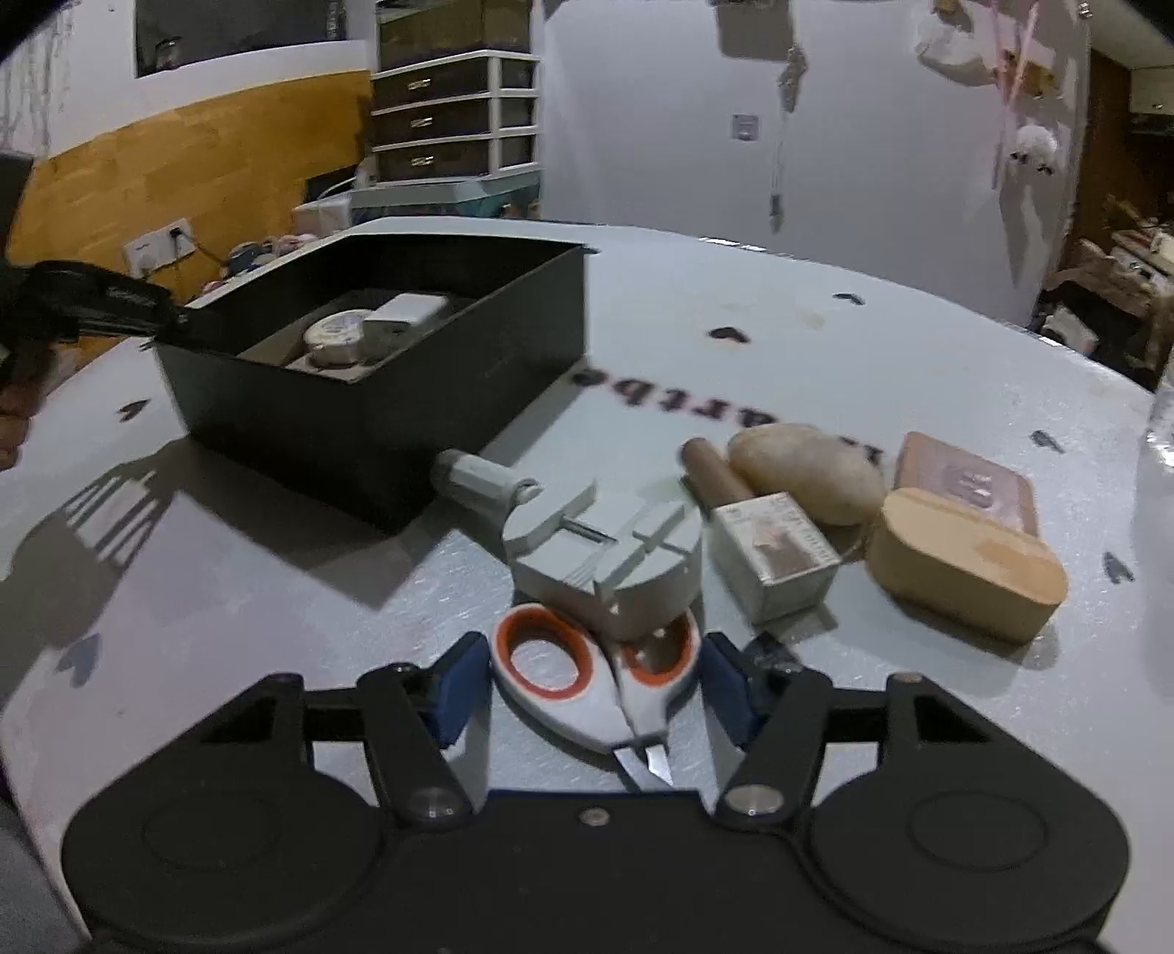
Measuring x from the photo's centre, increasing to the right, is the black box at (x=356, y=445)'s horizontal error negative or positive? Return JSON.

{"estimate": "negative"}

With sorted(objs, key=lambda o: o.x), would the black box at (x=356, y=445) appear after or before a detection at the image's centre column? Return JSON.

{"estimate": "before"}

